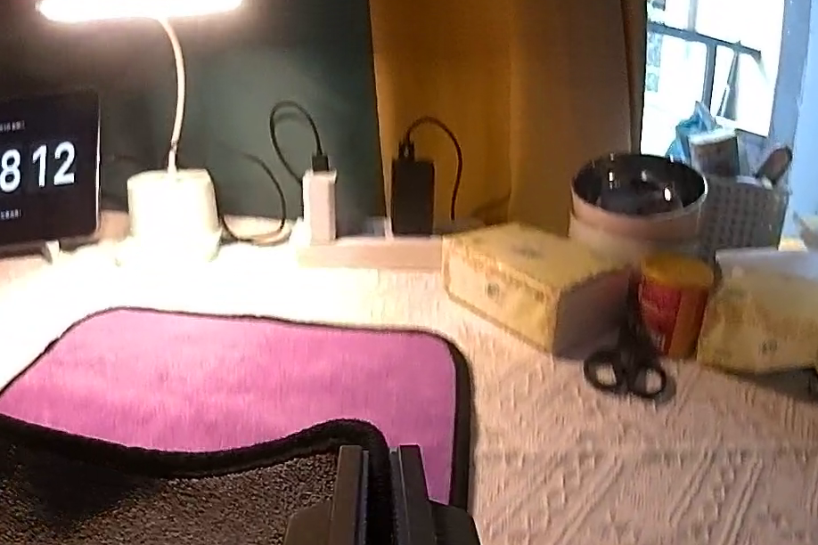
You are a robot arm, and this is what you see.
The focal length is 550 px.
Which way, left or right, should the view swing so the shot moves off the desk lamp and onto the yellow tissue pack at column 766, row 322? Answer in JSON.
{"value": "right"}
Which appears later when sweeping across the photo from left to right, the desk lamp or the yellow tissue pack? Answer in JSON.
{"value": "the yellow tissue pack"}
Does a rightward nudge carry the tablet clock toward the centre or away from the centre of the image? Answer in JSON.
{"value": "toward the centre"}
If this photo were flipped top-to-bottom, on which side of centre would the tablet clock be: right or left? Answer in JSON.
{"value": "left"}
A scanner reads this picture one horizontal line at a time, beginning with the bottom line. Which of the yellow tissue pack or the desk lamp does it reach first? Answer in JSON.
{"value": "the yellow tissue pack"}
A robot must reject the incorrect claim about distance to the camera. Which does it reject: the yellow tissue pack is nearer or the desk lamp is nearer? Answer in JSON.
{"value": "the desk lamp is nearer"}
